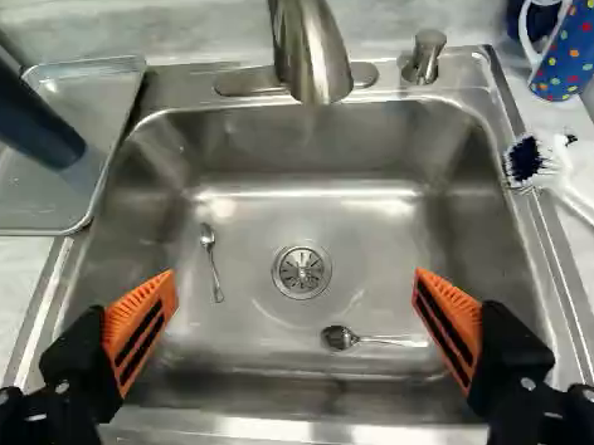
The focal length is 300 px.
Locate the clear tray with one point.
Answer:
(18, 195)

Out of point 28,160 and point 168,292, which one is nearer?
point 168,292

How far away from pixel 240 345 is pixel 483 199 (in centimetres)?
44.2

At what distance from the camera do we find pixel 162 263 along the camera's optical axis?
54.7 cm

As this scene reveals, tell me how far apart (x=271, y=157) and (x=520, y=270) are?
1.356ft

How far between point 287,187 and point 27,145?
41.3cm

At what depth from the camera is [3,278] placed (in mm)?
383

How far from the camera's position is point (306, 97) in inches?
9.13

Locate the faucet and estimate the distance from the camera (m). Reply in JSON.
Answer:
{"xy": [306, 27], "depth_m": 0.220}

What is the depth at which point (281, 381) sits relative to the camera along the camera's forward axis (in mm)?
475

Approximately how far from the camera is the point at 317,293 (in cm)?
55.7

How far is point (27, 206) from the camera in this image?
422 millimetres

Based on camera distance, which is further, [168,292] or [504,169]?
[504,169]

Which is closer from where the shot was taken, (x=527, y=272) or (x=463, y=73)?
(x=527, y=272)

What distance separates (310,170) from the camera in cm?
59.2

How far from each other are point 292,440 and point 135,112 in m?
0.50

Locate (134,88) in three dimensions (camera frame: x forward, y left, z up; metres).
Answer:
(0.468, 0.262, 0.216)

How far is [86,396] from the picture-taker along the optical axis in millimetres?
105

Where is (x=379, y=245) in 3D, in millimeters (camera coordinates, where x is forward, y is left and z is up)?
(573, -155, -42)
